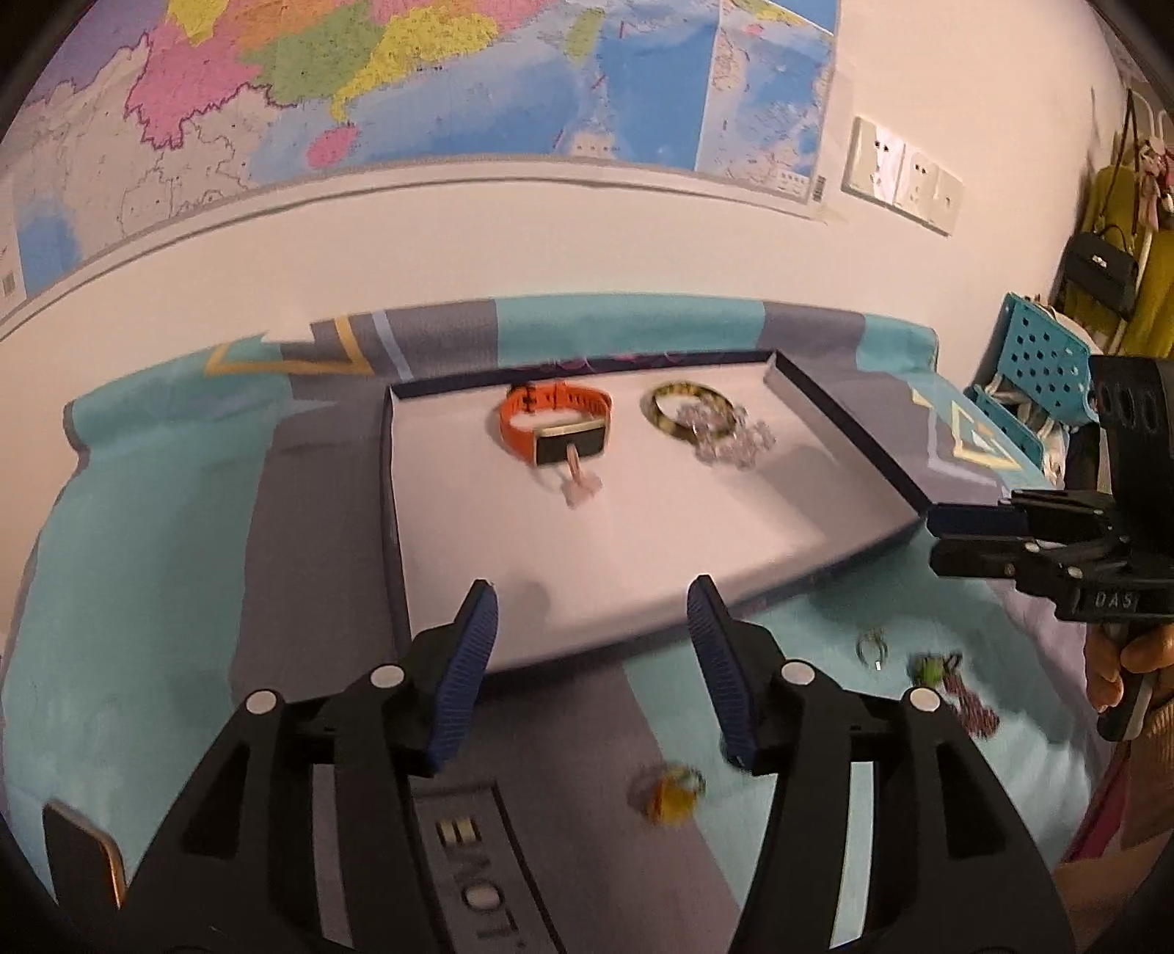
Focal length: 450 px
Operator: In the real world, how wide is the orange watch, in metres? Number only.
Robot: 0.061
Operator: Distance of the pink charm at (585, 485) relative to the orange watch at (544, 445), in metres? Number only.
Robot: 0.031
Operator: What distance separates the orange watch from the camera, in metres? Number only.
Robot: 0.241
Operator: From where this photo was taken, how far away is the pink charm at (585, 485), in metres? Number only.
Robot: 0.240
